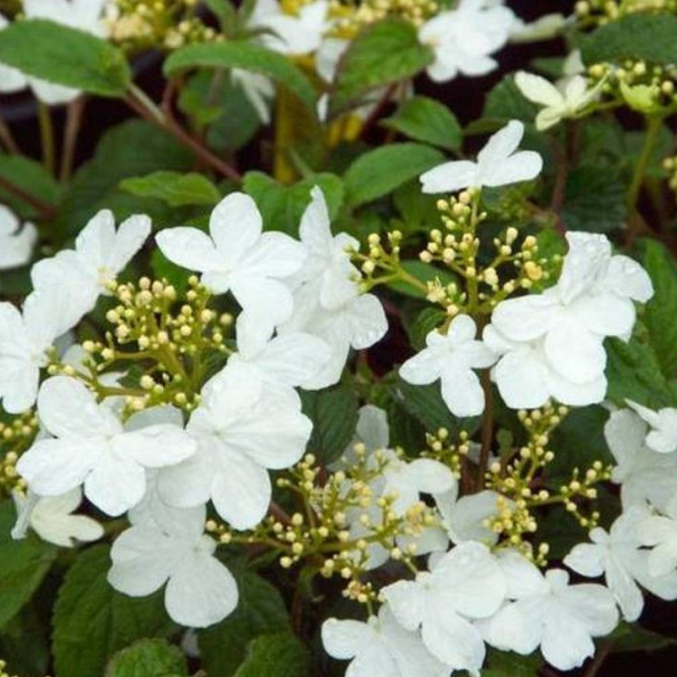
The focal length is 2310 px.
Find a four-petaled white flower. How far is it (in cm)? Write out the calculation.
Pixel: (95, 449)
Endpoints: (35, 442), (188, 456)
Size in the image = sqrt((188 - 35)^2 + (456 - 442)^2) = 154 px
Physical size: about 2.7 cm
Distance = focal length * physical size / size in the image = 2310 * 2.7 / 154 = 40.5 cm
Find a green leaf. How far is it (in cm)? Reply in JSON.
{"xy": [59, 56], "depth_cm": 54.7}
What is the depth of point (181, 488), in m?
0.41
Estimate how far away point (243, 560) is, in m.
0.46
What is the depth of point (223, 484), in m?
0.41
